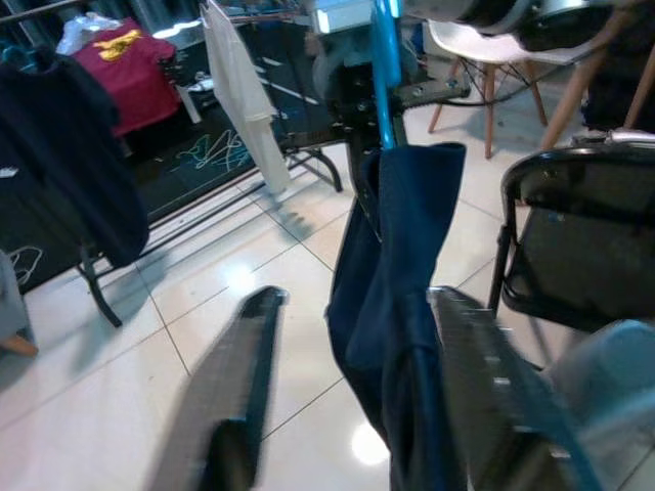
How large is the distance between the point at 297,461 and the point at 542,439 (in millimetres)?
954

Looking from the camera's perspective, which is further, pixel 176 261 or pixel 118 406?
pixel 176 261

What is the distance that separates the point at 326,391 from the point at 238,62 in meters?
0.93

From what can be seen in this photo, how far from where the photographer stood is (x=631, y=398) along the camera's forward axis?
1.244 ft

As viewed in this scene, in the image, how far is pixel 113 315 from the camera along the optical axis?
4.226ft

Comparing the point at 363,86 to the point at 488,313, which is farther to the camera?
the point at 363,86

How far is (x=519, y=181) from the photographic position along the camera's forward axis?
0.64 m

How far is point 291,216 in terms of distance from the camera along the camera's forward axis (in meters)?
1.54

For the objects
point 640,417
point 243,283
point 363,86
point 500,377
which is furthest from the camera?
point 243,283

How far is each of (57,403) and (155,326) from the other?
307 mm

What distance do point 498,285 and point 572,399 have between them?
394 millimetres

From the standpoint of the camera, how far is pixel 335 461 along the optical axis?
2.909 ft

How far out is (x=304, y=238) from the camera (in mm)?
1432

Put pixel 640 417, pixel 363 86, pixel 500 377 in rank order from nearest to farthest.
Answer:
pixel 500 377, pixel 363 86, pixel 640 417

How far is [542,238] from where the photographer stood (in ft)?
2.68

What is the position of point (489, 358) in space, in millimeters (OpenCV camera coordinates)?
(29, 21, 76)

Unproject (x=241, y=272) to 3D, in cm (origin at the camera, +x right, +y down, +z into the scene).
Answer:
(-29.4, 10.0, 138.8)

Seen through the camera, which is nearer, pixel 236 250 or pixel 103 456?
pixel 103 456

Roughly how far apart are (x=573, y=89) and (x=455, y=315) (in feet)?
4.66

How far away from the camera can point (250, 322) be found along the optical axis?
8.6cm

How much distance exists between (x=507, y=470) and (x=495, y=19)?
0.38 m

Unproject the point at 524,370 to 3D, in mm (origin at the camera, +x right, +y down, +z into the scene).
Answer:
(35, 23, 73)

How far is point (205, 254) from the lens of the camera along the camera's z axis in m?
1.50
